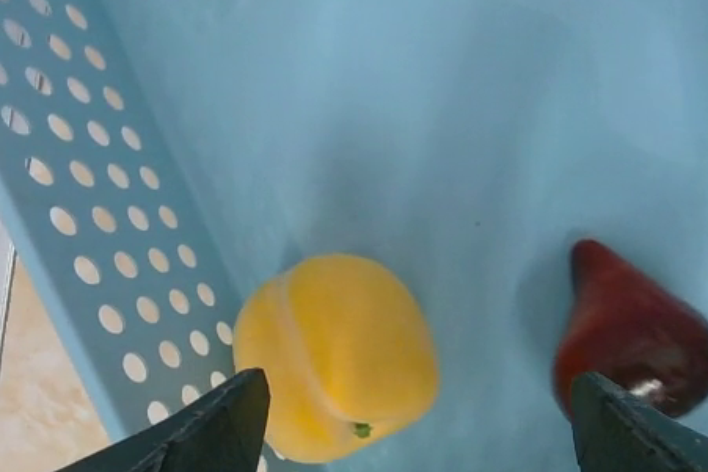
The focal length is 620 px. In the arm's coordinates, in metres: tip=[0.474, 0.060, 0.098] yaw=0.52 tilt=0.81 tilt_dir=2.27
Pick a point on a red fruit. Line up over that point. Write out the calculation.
Red fruit: at (633, 333)
Spot straight below the gripper: (460, 348)
Error right in the picture ~ 0.054 m
Error up in the picture ~ 0.010 m
Picture right, in the arm's axes = (cos(yaw), sin(yaw)) = (cos(0.52), sin(0.52)) = (0.868, 0.497)
Picture up, in the arm's axes = (-sin(yaw), cos(yaw)) = (-0.497, 0.868)
Move = error right * picture right + error up * picture up = 0.054 * (0.868, 0.497) + 0.010 * (-0.497, 0.868) = (0.042, 0.036) m
Target = tip + move = (0.474, 0.060) + (0.042, 0.036) = (0.516, 0.096) m
Length of the move = sqrt(0.042**2 + 0.036**2) = 0.055 m
Lined up before the move (within 0.02 m)? 0.055 >= 0.02, so no
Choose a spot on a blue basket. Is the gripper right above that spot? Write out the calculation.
Blue basket: at (193, 113)
Spot straight below the gripper: (460, 348)
Error right in the picture ~ -0.097 m
Error up in the picture ~ 0.086 m
Picture right, in the arm's axes = (cos(yaw), sin(yaw)) = (cos(0.52), sin(0.52)) = (0.868, 0.497)
Picture up, in the arm's axes = (-sin(yaw), cos(yaw)) = (-0.497, 0.868)
Move = error right * picture right + error up * picture up = -0.097 * (0.868, 0.497) + 0.086 * (-0.497, 0.868) = (-0.127, 0.026) m
Target = tip + move = (0.474, 0.060) + (-0.127, 0.026) = (0.347, 0.086) m
Length of the move = sqrt((-0.127)**2 + 0.026**2) = 0.130 m
Lined up (within 0.02 m)? 0.130 >= 0.02, so no
